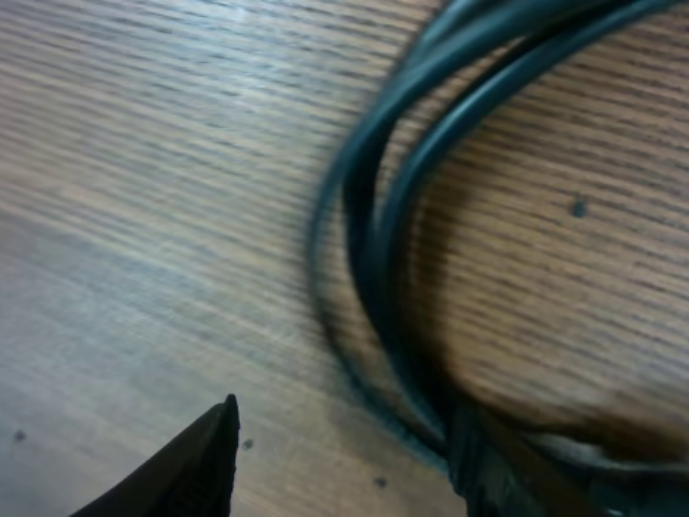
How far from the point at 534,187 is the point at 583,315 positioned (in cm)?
2.7

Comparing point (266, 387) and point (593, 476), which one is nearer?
point (593, 476)

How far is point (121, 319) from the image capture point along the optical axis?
0.132 metres

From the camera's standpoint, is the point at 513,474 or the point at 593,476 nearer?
the point at 513,474

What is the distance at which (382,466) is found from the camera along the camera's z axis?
118 millimetres

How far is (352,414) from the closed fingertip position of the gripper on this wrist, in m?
0.022

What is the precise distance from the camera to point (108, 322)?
5.27 inches

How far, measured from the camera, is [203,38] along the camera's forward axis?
99mm

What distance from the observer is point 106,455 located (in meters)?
0.153

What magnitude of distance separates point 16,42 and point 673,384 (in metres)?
0.167

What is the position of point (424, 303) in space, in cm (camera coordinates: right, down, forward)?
(1.7, 1.0, 10.1)

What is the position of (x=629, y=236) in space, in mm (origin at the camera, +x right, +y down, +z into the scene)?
(52, -4, 84)

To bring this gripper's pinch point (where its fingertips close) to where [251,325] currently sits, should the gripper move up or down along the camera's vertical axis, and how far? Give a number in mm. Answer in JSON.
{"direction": "up", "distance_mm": 18}

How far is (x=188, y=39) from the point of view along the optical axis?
101 mm

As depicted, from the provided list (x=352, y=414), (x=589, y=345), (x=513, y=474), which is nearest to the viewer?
(x=513, y=474)

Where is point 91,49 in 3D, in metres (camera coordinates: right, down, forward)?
(-0.059, -0.049, 0.109)

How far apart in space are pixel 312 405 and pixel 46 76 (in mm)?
106

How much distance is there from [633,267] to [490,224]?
2.7cm

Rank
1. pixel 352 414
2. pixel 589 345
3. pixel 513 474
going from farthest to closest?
pixel 352 414 > pixel 589 345 > pixel 513 474

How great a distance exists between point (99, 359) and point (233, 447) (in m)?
0.069

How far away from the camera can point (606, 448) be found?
0.097m

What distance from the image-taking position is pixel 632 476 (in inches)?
3.82

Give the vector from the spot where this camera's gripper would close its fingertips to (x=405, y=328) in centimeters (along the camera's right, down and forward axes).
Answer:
(1.2, -1.9, 0.9)

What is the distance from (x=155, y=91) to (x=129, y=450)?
110 mm

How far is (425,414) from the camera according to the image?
10.9cm

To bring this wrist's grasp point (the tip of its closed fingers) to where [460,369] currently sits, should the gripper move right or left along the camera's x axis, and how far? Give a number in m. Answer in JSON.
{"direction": "right", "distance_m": 0.024}

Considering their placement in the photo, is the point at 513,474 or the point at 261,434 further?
the point at 261,434
